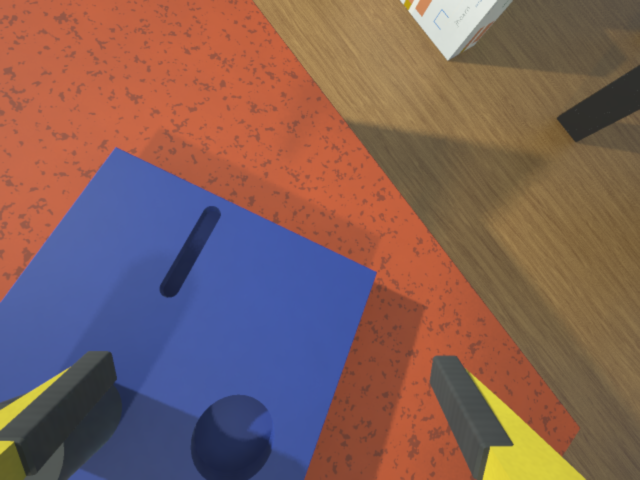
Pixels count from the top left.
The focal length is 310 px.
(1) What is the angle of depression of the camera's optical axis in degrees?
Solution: 70
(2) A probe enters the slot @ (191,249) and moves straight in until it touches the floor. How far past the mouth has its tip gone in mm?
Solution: 9
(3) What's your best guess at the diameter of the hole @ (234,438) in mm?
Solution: 38
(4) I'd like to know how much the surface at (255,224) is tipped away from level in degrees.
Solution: 0
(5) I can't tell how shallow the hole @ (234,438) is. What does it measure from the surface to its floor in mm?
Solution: 13
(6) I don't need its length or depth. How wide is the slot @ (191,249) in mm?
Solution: 9
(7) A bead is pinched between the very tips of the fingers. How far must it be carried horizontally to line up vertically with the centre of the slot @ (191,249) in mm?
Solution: 56
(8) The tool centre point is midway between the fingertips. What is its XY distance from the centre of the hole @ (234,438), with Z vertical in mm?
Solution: 44
